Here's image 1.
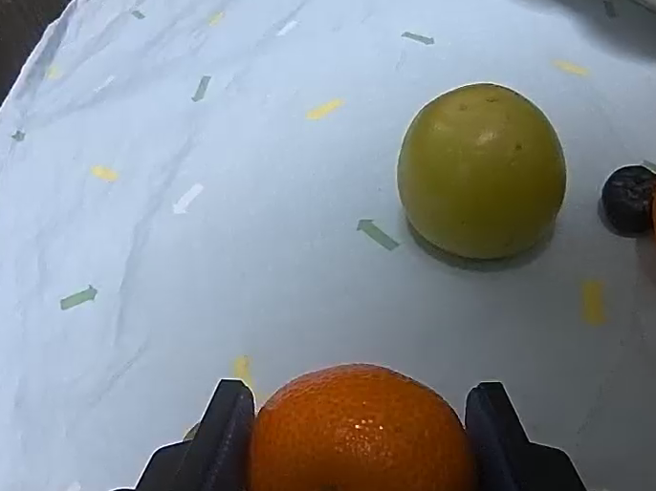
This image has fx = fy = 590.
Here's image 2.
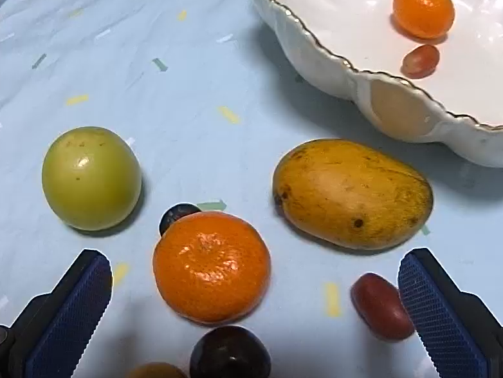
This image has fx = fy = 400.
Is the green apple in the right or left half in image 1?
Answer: right
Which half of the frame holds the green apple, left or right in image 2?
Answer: left
